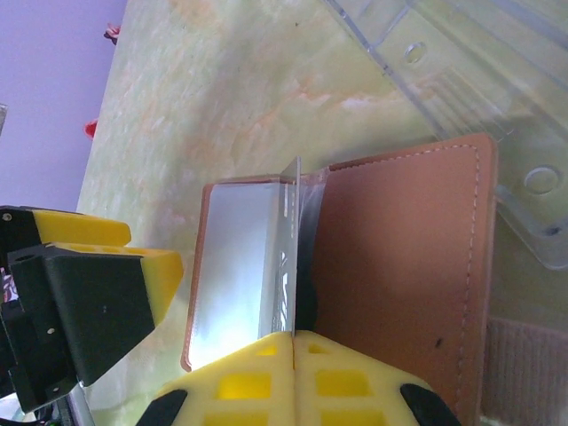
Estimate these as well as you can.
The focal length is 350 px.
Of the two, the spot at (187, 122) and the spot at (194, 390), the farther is the spot at (187, 122).
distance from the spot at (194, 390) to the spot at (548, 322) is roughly 7.9 cm
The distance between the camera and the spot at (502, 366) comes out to 8.0 cm.
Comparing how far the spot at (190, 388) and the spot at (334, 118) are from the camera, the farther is the spot at (334, 118).
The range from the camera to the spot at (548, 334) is 7.7 cm.
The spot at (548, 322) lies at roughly 7.9 cm from the camera.
